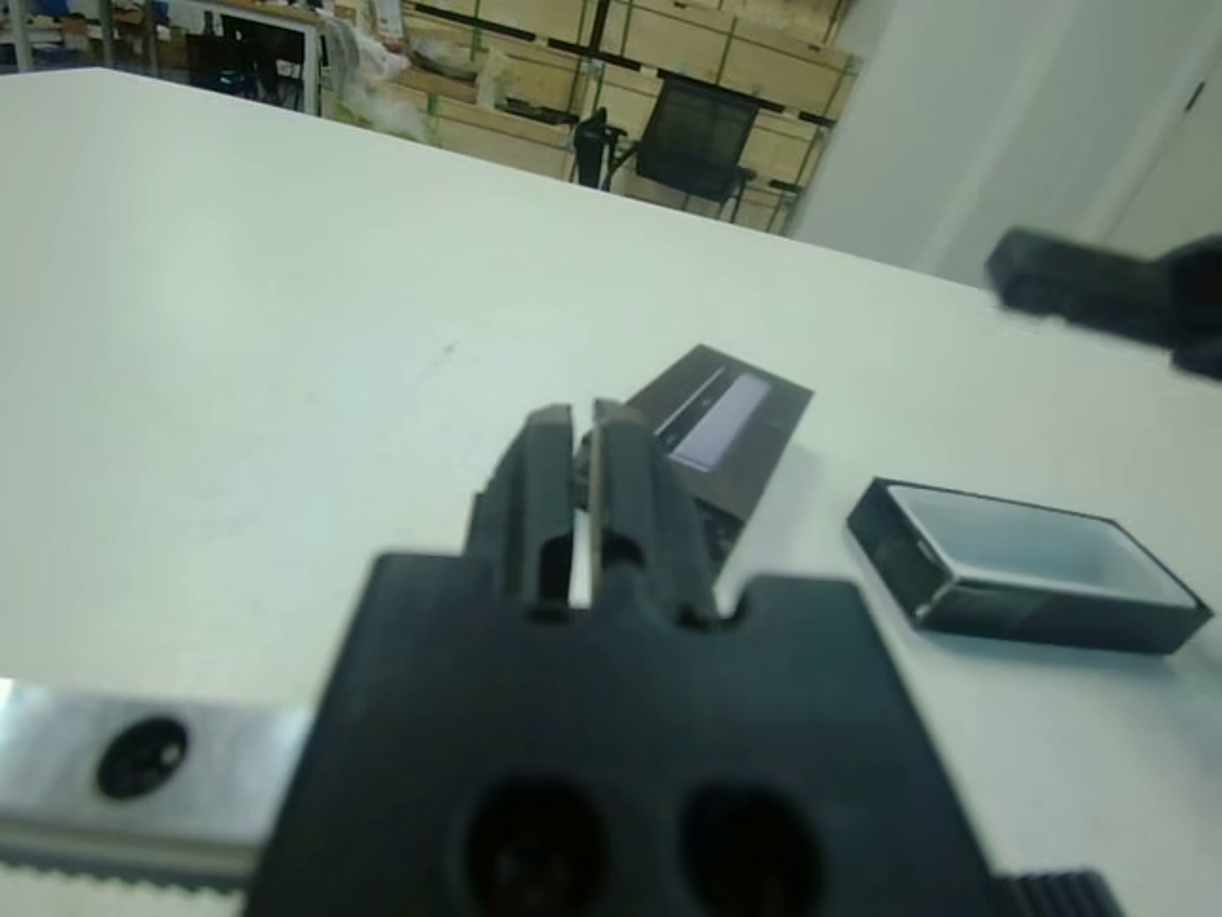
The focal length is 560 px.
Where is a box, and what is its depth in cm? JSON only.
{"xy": [978, 564], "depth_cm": 16.8}
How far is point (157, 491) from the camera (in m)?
0.153
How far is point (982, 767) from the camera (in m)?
0.139
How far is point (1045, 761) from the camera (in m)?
0.144
